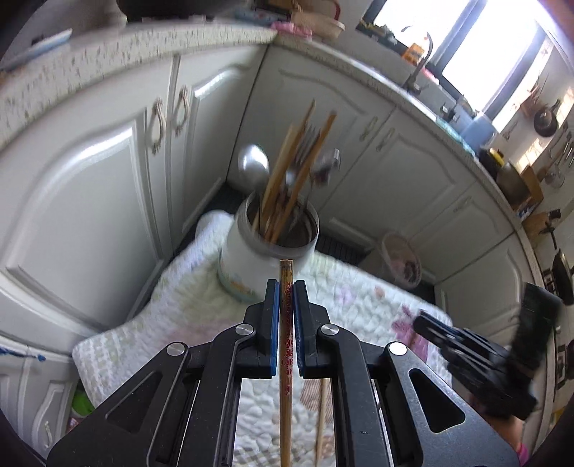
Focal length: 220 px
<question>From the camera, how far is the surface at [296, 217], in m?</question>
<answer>0.249 meters</answer>
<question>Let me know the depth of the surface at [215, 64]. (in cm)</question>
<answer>34.5 centimeters</answer>
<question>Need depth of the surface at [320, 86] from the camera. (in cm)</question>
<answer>58.7 centimeters</answer>
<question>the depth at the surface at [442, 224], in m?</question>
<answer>0.837 meters</answer>
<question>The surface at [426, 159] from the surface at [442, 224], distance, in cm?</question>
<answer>36.4 centimeters</answer>
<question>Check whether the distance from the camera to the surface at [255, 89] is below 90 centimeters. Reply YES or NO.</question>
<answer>YES</answer>
